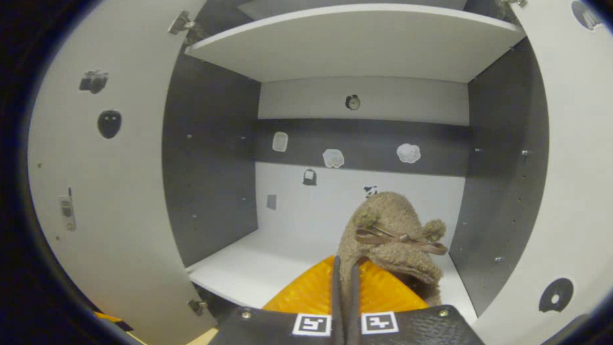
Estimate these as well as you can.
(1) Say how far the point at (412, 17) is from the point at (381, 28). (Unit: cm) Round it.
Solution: Roughly 5 cm
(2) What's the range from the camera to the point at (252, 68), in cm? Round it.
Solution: Roughly 39 cm
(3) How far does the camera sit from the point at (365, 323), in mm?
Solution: Roughly 59 mm
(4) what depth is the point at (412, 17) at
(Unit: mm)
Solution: Roughly 162 mm
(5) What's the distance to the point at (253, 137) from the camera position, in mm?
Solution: Roughly 522 mm
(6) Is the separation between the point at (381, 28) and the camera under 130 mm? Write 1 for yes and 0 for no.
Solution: 0
